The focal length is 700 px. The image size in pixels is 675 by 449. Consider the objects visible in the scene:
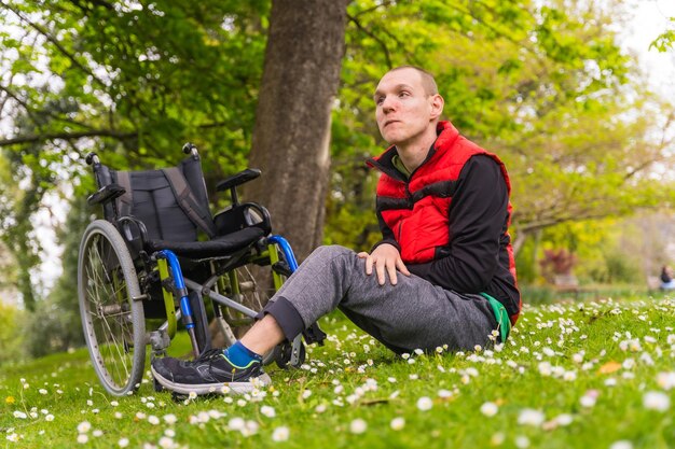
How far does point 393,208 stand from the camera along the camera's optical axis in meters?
3.79

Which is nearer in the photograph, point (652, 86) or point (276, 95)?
point (276, 95)

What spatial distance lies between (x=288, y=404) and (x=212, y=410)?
0.92 feet

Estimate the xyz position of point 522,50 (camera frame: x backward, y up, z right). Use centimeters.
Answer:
(-1512, 379, 401)

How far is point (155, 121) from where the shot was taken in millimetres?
8477

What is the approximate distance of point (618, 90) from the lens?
16906 millimetres

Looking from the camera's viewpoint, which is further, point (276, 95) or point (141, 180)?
point (276, 95)

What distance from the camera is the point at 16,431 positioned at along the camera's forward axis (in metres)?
3.45

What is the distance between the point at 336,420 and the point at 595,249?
101 feet

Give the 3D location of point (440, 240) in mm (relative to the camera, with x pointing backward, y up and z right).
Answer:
(-3508, -81, 518)

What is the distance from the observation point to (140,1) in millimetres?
7996

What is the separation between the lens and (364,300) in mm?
3205

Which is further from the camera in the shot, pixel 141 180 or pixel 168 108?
pixel 168 108

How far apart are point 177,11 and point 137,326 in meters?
5.15

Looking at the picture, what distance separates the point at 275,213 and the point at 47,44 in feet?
18.4

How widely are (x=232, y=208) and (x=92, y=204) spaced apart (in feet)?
2.96

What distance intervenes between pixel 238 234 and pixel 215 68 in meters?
4.90

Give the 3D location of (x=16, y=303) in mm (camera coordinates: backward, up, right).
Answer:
(-35500, -4004, -16317)

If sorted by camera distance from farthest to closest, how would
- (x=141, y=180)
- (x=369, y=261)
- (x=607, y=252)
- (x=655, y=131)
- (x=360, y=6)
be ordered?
(x=607, y=252)
(x=655, y=131)
(x=360, y=6)
(x=141, y=180)
(x=369, y=261)

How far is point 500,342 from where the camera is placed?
11.7 feet

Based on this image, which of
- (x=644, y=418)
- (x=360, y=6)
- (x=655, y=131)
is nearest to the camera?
(x=644, y=418)

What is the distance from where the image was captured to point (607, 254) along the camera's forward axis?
3250cm

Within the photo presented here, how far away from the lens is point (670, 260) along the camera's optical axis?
39.1 m
